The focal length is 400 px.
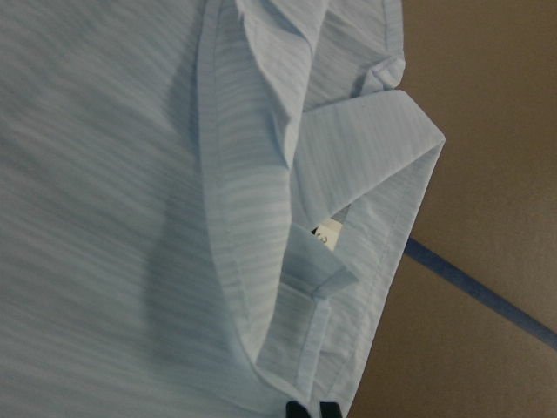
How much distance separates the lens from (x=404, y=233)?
218 millimetres

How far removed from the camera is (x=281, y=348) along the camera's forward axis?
7.10 inches

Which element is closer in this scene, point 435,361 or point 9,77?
point 9,77

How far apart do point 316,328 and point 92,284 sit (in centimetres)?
9.9

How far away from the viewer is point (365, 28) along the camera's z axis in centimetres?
23.0

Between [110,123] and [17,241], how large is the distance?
2.14 inches

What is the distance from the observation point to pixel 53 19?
15.4 centimetres

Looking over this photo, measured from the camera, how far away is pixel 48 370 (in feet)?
0.468

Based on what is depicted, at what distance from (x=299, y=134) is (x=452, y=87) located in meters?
0.121

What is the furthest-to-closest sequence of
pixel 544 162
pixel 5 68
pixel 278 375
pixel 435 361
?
pixel 544 162, pixel 435 361, pixel 278 375, pixel 5 68

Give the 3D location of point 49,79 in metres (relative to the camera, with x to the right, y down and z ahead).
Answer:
(-0.086, -0.048, 0.150)

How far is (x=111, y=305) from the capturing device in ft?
0.496

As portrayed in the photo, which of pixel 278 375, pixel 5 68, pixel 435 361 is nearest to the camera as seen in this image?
pixel 5 68

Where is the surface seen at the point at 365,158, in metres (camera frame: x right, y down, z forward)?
(0.045, -0.026, 0.212)

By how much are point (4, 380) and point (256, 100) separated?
140mm

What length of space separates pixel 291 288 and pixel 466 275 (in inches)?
4.59

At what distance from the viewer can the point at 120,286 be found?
15.3cm

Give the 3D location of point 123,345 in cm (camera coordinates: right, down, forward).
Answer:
(-5.9, 5.2, 15.2)

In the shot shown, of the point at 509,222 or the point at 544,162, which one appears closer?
the point at 509,222

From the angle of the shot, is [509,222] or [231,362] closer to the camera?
[231,362]

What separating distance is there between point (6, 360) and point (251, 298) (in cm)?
8.8

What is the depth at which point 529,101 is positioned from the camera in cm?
28.7

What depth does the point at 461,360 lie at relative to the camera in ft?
0.748
